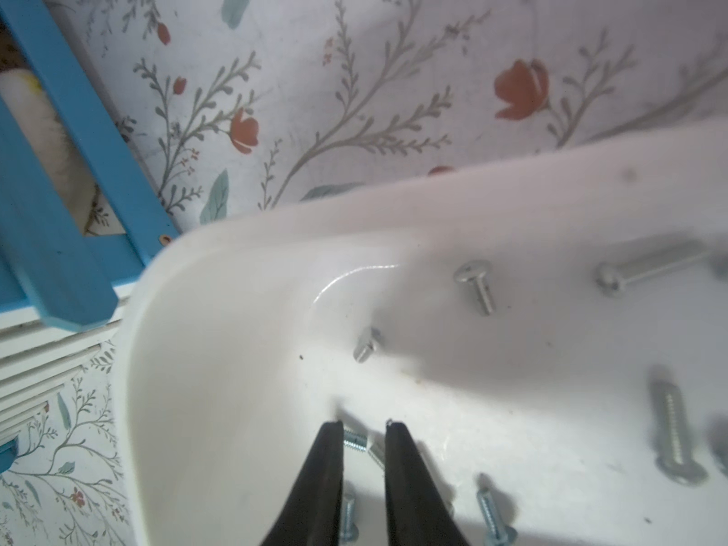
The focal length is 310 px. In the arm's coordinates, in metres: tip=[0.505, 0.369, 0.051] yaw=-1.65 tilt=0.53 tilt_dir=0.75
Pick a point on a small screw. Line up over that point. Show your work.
Small screw: pixel (355, 443)
Going straight down, the gripper lands at: (389, 401)
Gap right in the image ≈ -0.014 m
Gap up in the image ≈ -0.019 m
Image right, in the arm's axes = (cos(yaw), sin(yaw)) = (cos(-1.65), sin(-1.65)) = (-0.079, -0.997)
Image up, in the arm's axes = (-sin(yaw), cos(yaw)) = (0.997, -0.079)
Move = gap right · image right + gap up · image up = -0.014 · (-0.079, -0.997) + (-0.019) · (0.997, -0.079) = (-0.018, 0.015) m
New position = tip + move = (0.505, 0.369) + (-0.018, 0.015) = (0.487, 0.384) m
Length of the move = √((-0.018)² + 0.015²) = 0.023 m
Lined up before moving (within 0.02 m)? 0.023 ≥ 0.02, so no
